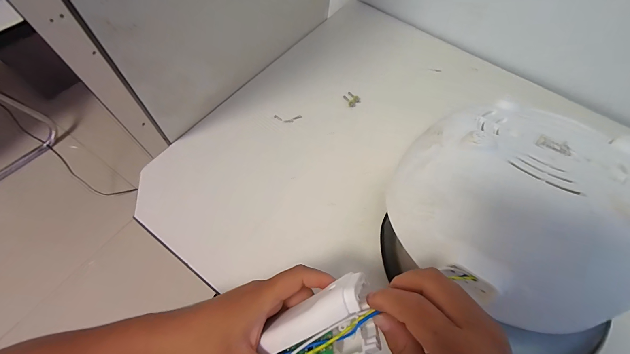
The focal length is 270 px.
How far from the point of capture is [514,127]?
0.860ft

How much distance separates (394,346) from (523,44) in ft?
3.86

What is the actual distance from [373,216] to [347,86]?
24.0cm

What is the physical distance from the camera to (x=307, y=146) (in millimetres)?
396

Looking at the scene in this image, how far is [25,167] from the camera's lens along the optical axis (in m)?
1.14

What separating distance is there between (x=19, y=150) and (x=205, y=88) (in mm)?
1256

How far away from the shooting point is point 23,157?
110.7 cm

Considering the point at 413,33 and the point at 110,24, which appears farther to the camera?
the point at 413,33

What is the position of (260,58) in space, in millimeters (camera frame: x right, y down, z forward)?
(-91, -198, 443)

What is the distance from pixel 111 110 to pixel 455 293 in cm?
87.9

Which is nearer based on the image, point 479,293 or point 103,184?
point 479,293

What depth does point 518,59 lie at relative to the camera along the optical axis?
38.03 inches

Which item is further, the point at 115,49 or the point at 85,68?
the point at 85,68

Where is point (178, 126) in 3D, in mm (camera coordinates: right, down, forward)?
(-197, -73, 383)

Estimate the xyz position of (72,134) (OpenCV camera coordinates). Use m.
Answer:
(-1.164, -0.205, 1.276)

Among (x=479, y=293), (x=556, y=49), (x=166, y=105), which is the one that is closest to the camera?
(x=479, y=293)

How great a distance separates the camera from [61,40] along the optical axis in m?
0.53

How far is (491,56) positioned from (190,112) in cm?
111.1

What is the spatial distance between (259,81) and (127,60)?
0.22m

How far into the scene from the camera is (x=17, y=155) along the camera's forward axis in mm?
1093

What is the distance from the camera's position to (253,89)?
1.481 feet

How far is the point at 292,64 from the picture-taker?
486mm

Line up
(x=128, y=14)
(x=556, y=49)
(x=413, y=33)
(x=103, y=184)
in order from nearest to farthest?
1. (x=128, y=14)
2. (x=413, y=33)
3. (x=556, y=49)
4. (x=103, y=184)
